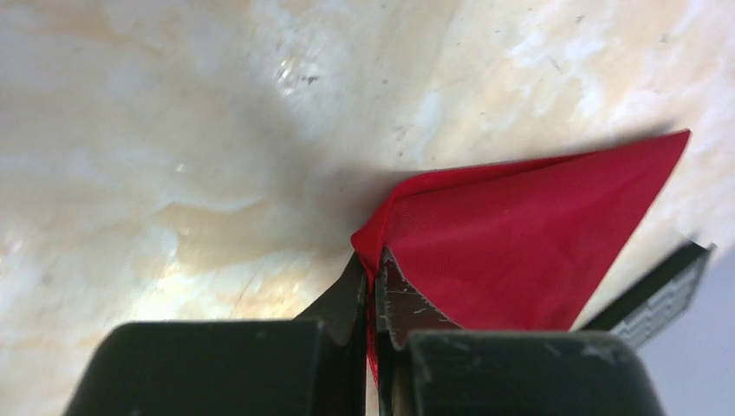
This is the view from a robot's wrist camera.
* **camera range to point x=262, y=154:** 11 centimetres
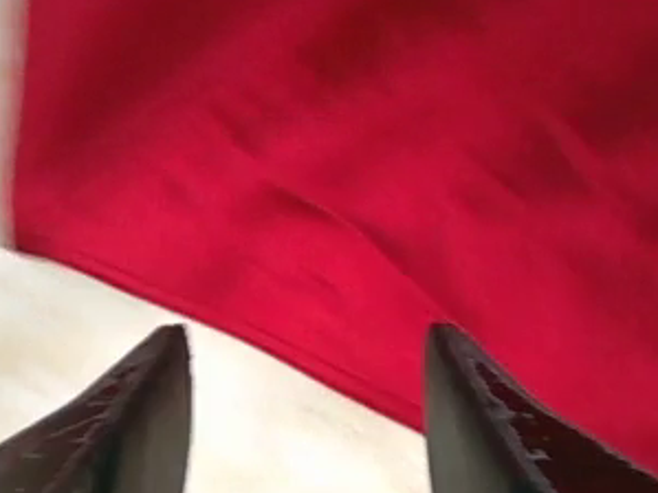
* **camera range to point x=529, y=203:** 20 centimetres
